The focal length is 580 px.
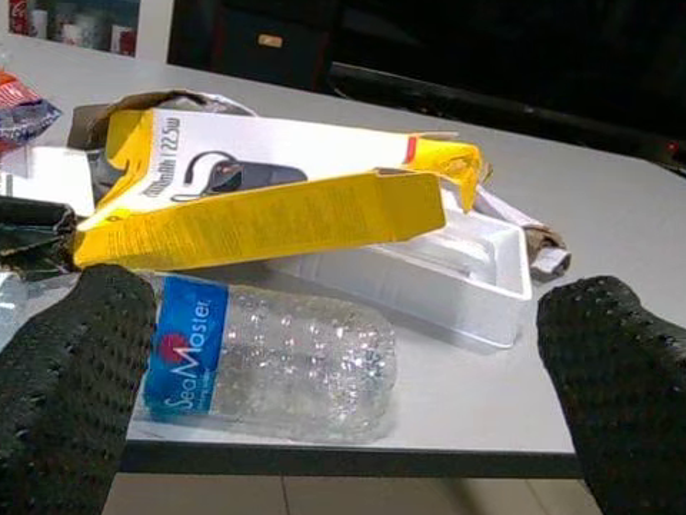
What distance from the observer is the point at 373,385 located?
0.743 feet

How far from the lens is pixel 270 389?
21.8cm

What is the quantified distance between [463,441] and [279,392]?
8.3 cm

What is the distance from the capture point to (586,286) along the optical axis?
0.093 meters

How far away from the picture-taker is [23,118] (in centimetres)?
30.8

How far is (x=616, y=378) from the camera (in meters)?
0.083

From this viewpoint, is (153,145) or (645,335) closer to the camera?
(645,335)

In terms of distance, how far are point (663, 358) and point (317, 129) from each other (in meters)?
0.257

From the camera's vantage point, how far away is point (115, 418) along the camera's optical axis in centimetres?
8.1

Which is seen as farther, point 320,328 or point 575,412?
point 320,328

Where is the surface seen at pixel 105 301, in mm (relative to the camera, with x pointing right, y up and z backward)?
(-33, -6, -78)

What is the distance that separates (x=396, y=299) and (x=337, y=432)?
10.5 centimetres

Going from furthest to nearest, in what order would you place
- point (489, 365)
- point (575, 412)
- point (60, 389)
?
point (489, 365), point (575, 412), point (60, 389)

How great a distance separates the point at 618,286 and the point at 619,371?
1.4 centimetres

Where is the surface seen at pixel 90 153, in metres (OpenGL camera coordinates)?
(-0.150, 0.062, -0.335)

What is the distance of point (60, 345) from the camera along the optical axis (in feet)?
0.221

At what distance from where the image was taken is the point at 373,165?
302 mm

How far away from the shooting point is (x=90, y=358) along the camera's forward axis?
0.234ft

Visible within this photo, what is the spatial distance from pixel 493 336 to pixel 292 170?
0.457ft

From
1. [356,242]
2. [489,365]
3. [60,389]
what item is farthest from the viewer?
[489,365]

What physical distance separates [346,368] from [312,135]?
0.142m

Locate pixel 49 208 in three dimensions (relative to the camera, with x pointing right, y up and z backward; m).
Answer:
(-0.133, 0.022, -0.254)
